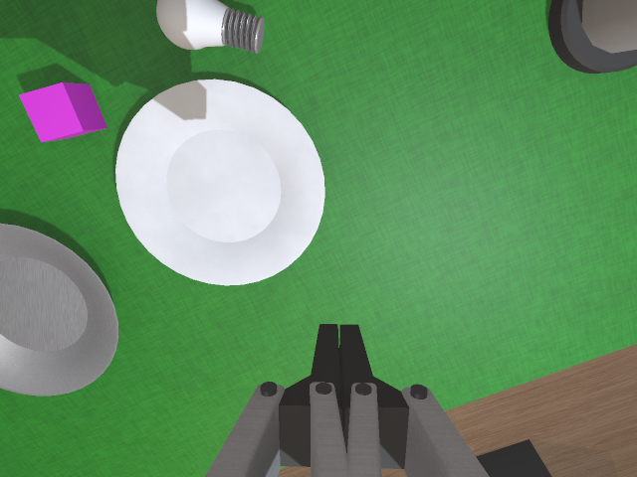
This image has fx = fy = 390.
Estimate the camera's range to point (422, 272). approx. 37.7 centimetres
What distance is point (331, 201) from the camera at? approx. 35.4 centimetres
what is distance of the bulb at pixel (209, 25) to the camera approx. 27.5 centimetres
Depth to the plate at pixel (220, 182), please. approx. 34.5 centimetres
